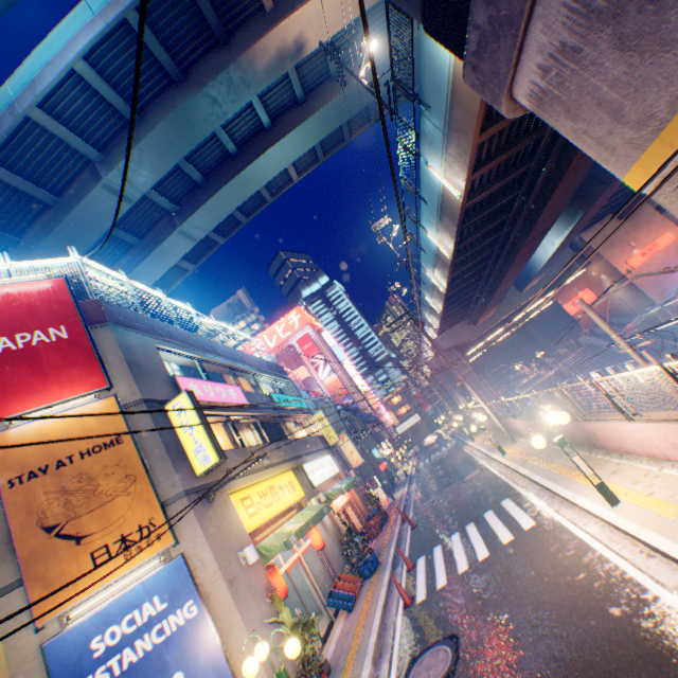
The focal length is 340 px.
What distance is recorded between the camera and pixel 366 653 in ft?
27.8

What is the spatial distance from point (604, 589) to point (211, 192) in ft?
85.2

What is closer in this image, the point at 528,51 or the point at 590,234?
the point at 528,51

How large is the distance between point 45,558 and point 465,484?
16936mm

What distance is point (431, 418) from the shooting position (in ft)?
257

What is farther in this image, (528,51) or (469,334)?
(469,334)

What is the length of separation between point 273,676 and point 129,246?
83.2 ft

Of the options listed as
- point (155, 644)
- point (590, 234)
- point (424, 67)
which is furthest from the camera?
point (590, 234)

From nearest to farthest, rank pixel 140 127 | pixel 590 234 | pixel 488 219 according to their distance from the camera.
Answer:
pixel 488 219
pixel 140 127
pixel 590 234

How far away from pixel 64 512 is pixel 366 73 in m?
27.0

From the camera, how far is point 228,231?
28.6 meters

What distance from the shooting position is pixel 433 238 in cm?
1775

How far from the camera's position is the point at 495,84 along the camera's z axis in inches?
275

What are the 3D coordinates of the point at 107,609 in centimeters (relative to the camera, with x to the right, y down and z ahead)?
(-486, 569, 712)

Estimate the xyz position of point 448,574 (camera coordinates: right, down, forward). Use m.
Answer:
(3.21, 6.90, 9.93)

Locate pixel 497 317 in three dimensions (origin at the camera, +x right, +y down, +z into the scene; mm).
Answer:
(15578, -2136, 33344)

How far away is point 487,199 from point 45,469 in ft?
58.3

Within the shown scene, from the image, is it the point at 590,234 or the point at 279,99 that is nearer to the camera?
the point at 279,99

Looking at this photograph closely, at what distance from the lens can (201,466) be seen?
9.95 metres

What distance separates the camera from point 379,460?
113 ft

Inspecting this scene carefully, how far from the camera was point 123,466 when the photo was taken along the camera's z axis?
28.6 feet

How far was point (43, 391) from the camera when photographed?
352 inches

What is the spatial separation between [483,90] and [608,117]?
9.29ft
